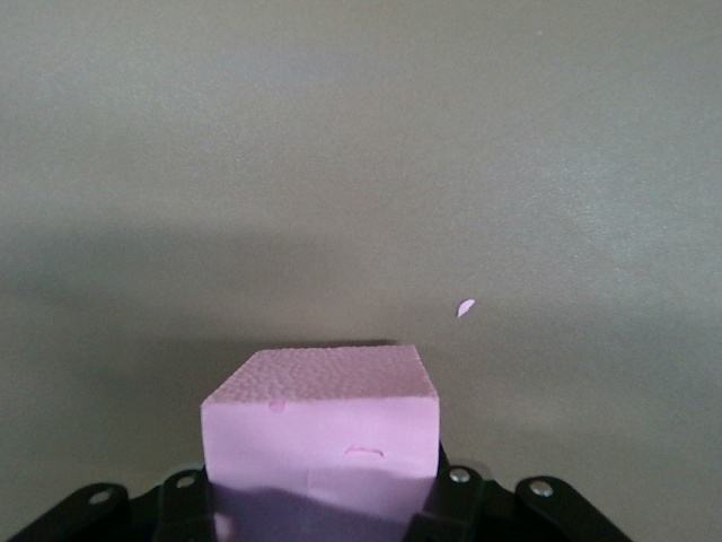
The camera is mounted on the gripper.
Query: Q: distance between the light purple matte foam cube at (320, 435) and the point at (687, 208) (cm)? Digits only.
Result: 16.3
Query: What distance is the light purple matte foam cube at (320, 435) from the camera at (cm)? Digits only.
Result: 10.7
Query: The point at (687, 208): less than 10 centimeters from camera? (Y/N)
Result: N
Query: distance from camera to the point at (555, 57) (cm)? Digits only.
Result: 16.6
